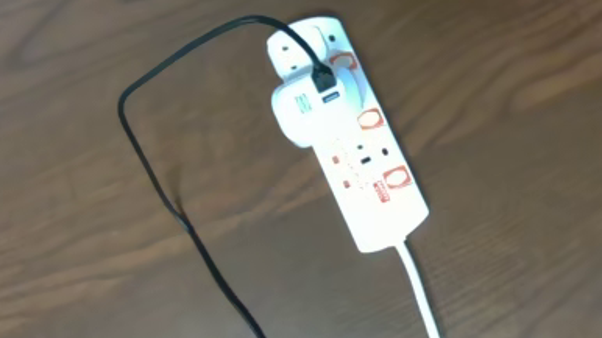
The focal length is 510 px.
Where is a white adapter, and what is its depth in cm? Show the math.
Location: (332, 122)
Opposite edges: (296, 42), (392, 246)
Span in the image = √((392 - 296)² + (246 - 42)²) = 225 px
Real span ≈ 18.9 cm
Distance = focal length · real span / span in the image = 510 · 18.9 / 225 = 42.8 cm
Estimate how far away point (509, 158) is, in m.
0.425
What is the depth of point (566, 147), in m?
0.420
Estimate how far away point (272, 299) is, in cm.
44.1
